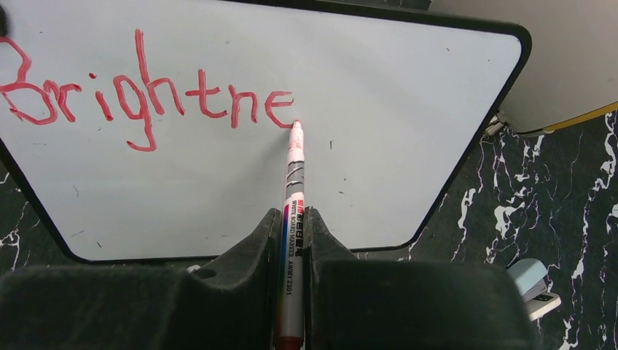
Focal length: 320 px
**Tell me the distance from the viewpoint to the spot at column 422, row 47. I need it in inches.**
6.8 in

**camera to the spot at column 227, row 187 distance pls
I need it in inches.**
8.6 in

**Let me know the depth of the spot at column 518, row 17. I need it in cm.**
25.5 cm

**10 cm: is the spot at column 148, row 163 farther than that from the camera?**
yes

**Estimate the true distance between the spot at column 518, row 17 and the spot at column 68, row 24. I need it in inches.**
12.1 in

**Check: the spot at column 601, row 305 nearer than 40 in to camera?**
yes

